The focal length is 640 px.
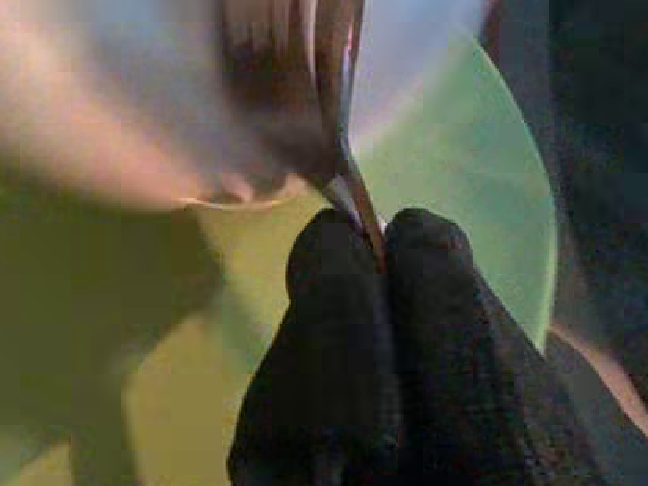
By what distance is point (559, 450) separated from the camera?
5.9 cm

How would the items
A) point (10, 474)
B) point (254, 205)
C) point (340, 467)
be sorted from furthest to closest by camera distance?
point (254, 205), point (10, 474), point (340, 467)

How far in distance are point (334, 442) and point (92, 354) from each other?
0.061 metres

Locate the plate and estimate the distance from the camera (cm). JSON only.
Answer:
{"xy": [472, 158], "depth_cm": 16.3}

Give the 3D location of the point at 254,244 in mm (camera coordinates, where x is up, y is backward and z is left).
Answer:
(0, -127, 14)

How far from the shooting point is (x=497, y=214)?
0.160 metres

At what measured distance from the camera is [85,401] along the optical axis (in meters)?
0.104

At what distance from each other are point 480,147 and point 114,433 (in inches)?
4.35

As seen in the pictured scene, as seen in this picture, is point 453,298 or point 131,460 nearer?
point 453,298

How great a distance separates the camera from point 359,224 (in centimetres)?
9.5

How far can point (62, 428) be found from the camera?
0.101 metres

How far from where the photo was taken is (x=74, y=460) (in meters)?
0.100

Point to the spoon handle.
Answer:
(351, 43)

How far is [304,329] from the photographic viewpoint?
69mm

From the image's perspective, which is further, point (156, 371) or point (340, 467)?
point (156, 371)

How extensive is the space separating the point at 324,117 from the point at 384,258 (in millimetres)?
39

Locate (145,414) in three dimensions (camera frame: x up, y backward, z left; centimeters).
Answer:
(-2.8, -10.7, 2.9)

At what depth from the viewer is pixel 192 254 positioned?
0.120 m

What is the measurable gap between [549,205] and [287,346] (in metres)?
0.115
